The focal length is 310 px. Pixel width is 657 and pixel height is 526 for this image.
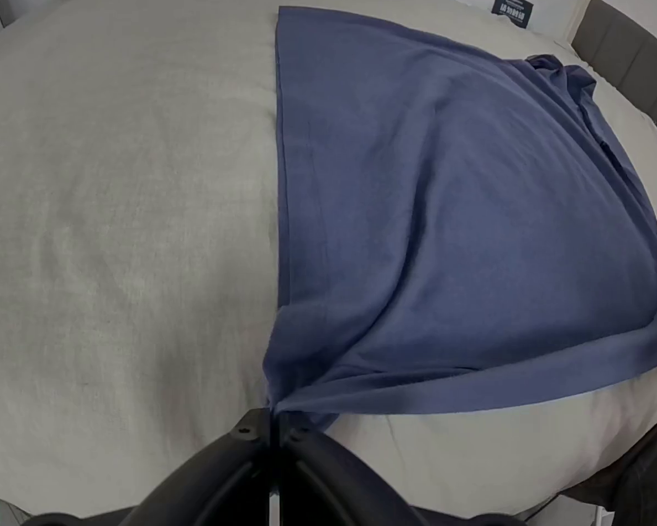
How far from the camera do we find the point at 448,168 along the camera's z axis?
24.2cm

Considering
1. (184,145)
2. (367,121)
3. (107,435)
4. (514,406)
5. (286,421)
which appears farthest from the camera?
(367,121)

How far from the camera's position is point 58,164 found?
0.600ft

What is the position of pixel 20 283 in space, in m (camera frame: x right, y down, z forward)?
(-0.198, 0.012, 0.135)

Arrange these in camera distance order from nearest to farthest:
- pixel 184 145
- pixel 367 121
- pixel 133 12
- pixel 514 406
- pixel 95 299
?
pixel 95 299, pixel 514 406, pixel 184 145, pixel 367 121, pixel 133 12

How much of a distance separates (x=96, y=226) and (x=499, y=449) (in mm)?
299

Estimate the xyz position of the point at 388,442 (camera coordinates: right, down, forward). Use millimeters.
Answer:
(37, 98, 156)

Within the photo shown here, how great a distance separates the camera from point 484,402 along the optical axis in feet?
0.544

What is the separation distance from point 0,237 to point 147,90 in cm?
19.0

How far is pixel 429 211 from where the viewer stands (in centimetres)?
21.5

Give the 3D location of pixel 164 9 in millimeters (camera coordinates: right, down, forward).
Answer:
(-255, -446, 373)

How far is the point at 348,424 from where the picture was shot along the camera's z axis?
155mm

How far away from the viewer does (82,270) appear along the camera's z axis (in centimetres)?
15.0

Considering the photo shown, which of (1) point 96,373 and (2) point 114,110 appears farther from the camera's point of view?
(2) point 114,110

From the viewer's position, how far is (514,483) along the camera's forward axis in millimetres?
159

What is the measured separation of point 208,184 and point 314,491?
0.612ft

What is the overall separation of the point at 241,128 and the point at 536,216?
26.1cm

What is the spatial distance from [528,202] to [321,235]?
20.0cm

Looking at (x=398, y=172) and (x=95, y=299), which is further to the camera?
(x=398, y=172)

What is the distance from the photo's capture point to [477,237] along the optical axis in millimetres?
217

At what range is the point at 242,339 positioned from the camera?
154 millimetres

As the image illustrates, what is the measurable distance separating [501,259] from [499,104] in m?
0.227

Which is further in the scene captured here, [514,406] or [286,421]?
[514,406]
